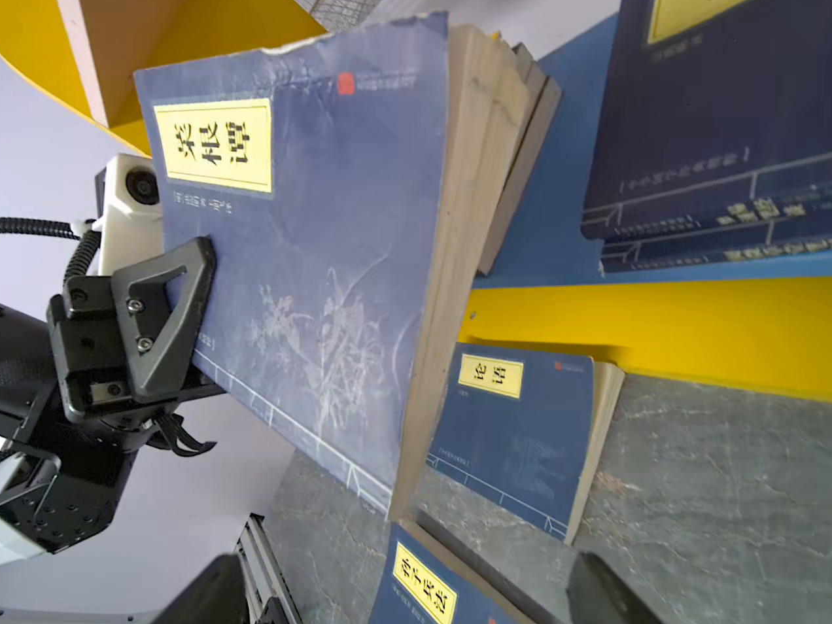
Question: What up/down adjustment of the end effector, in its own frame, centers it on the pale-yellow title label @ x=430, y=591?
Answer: 279 mm down.

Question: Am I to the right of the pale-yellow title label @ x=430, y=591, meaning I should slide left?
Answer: No.

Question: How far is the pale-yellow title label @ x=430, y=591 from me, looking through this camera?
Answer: 390 mm.

